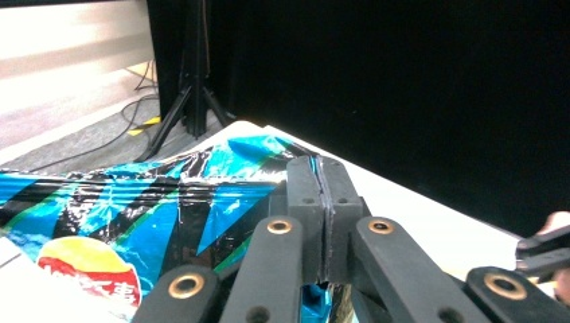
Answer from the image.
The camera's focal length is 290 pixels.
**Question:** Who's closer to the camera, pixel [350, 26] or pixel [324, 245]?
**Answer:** pixel [324, 245]

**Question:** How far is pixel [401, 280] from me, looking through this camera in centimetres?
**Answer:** 5.4 centimeters

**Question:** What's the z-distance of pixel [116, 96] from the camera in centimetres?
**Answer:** 168.7 centimeters

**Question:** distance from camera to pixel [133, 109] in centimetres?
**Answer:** 165.9 centimeters

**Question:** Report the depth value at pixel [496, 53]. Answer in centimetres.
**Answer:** 95.4 centimeters

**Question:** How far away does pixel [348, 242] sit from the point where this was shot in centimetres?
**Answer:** 7.9 centimeters

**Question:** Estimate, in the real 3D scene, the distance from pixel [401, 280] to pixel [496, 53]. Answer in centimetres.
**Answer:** 118.8 centimeters

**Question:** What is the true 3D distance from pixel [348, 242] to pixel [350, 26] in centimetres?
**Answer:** 118.1 centimeters

